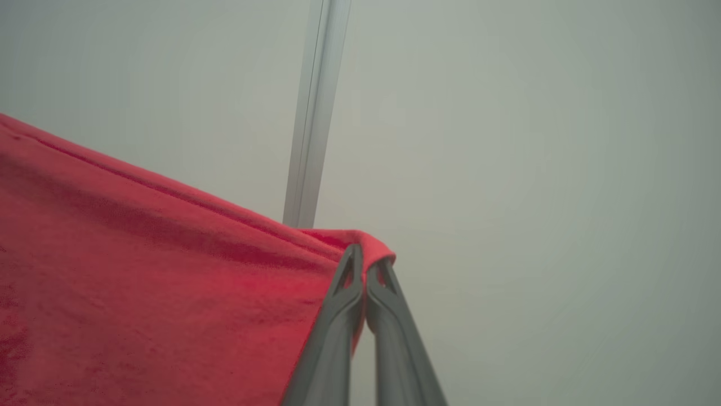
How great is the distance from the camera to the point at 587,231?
1.288 feet

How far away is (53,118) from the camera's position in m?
0.561

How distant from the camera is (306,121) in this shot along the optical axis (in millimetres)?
464

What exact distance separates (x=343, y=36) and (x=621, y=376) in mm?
680

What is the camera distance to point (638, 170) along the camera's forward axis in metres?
0.361

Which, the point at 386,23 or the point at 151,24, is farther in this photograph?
the point at 151,24

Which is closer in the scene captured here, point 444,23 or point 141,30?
point 444,23

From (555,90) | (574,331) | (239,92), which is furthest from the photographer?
(239,92)

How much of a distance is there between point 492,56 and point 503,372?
19.38 inches

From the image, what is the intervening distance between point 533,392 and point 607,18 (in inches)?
22.08

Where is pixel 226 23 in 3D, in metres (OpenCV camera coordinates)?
(-0.223, -0.338, 0.453)

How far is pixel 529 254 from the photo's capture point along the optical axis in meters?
0.417

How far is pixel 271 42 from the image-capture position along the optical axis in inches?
17.54

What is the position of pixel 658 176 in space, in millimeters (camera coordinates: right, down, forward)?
(402, -67, 356)

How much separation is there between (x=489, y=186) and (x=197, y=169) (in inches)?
20.25

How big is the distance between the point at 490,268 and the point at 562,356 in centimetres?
18.7

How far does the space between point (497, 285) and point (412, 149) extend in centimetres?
25.2

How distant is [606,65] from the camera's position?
0.346 meters

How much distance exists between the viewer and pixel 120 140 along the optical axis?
0.540 m

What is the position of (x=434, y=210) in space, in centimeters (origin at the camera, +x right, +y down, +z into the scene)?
(11.7, -2.5, 43.6)

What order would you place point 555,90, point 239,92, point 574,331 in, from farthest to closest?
point 239,92 > point 574,331 > point 555,90

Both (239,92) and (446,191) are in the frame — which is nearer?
(446,191)

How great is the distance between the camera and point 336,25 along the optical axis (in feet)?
1.325
